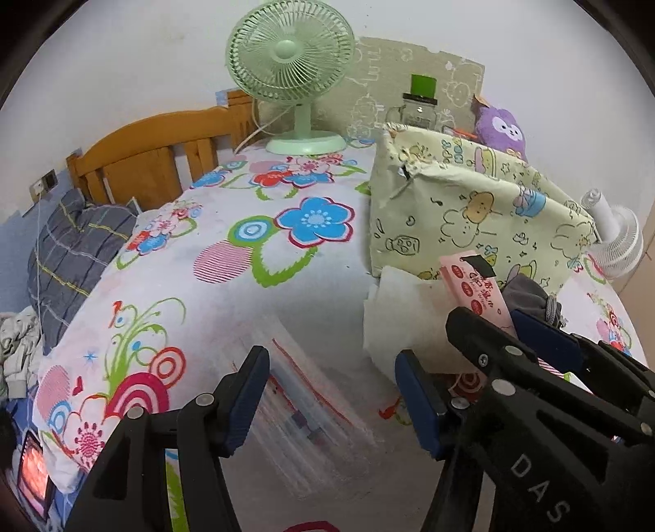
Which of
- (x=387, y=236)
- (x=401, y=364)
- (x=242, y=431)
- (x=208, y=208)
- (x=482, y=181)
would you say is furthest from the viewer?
(x=208, y=208)

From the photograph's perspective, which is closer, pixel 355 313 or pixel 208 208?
pixel 355 313

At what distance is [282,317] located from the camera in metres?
0.170

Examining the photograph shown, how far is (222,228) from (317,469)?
0.772ft

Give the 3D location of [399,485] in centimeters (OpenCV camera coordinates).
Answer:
(3.5, 10.2, 9.5)

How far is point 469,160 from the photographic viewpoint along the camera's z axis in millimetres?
233

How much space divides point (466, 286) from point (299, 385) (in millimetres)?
106

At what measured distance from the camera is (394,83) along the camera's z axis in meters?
0.436

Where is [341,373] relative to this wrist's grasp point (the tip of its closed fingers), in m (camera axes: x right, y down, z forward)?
(0.007, 0.017, 0.011)

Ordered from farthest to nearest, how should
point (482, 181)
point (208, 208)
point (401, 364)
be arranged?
1. point (208, 208)
2. point (482, 181)
3. point (401, 364)

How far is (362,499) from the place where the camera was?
9.0 centimetres

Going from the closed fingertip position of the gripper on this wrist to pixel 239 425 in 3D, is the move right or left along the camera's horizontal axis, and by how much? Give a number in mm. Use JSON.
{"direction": "left", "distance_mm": 29}

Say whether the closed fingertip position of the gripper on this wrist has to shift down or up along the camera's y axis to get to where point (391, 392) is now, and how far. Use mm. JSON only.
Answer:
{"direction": "down", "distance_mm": 26}

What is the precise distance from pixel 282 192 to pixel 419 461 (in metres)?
0.314

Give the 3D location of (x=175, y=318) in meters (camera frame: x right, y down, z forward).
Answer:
(-0.117, 0.025, 0.163)

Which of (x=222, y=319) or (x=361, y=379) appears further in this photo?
(x=222, y=319)

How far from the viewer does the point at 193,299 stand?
0.176 meters

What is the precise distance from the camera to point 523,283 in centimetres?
15.6

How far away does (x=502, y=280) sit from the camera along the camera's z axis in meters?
0.173

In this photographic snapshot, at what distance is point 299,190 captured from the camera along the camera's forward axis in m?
0.309

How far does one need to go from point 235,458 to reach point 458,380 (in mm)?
138

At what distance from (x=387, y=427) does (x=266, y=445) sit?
65 millimetres

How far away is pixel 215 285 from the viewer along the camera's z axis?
0.616 ft

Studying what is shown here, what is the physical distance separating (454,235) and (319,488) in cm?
16.9

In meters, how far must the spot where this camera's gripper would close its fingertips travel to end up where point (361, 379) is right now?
0.028

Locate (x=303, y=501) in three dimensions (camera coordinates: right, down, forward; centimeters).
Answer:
(-1.3, 10.6, 8.9)

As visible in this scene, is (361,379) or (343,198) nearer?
(361,379)
